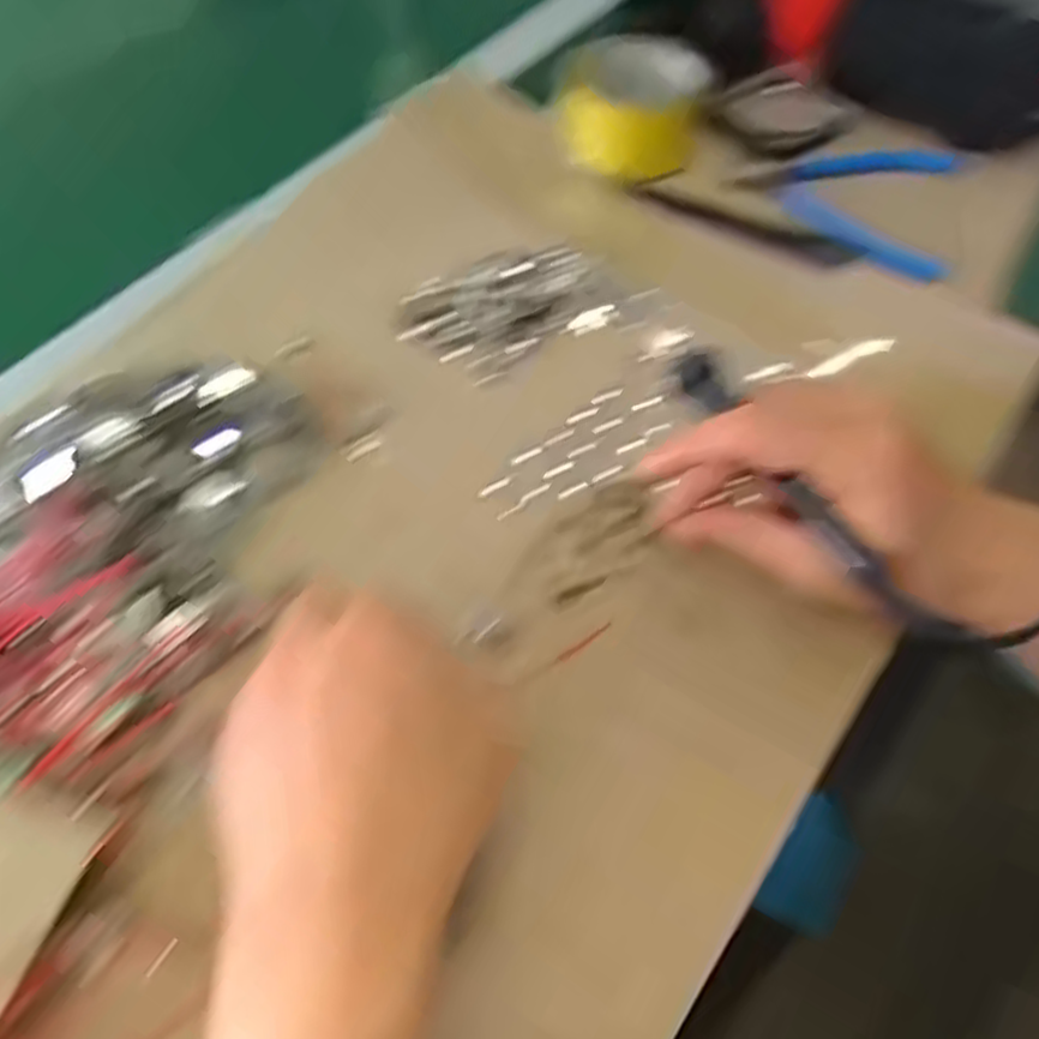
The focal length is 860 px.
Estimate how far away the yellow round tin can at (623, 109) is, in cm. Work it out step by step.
Endpoints: (556, 85), (713, 85)
True span ~ 9.9 cm
Apparent span = 713 - 556 = 157 px
Distance = focal length * true span / apparent span = 860 * 9.9 / 157 = 54.2 cm
